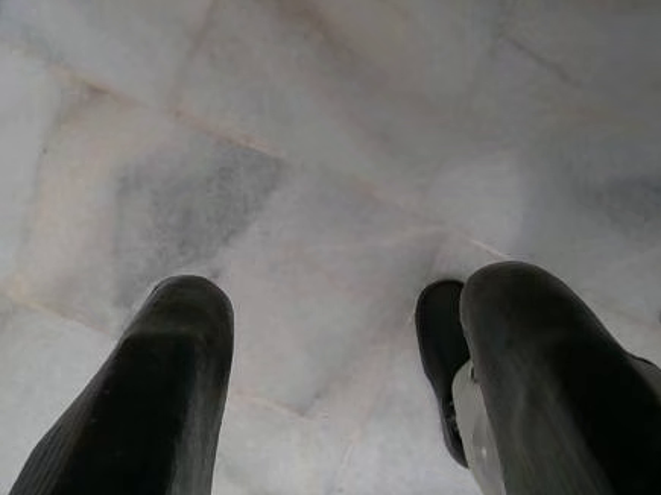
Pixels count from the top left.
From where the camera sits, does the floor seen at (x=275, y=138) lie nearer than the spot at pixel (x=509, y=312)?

no

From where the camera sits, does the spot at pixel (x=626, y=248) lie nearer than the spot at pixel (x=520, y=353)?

no

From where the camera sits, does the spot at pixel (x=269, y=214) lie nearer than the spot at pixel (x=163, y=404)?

no

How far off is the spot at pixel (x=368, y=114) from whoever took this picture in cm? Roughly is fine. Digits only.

64

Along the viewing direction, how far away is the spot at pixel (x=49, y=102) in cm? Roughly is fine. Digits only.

67

